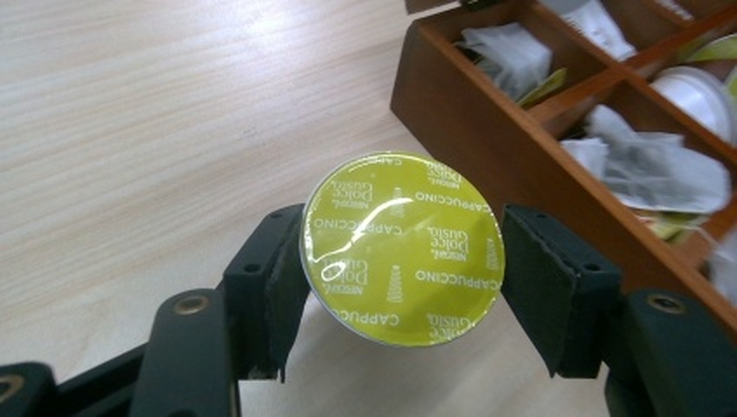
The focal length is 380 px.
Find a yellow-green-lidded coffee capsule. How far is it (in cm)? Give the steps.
Pixel: (402, 247)
Edge pixels: (301, 249), (503, 249)
Size in pixels = 503 − 301 = 202 px
Actual size ≈ 4.5 cm
Depth = focal length × actual size ÷ size in pixels = 380 × 4.5 ÷ 202 = 8.5 cm
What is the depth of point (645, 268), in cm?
11.7
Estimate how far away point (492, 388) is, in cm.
14.3
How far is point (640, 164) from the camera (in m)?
0.138
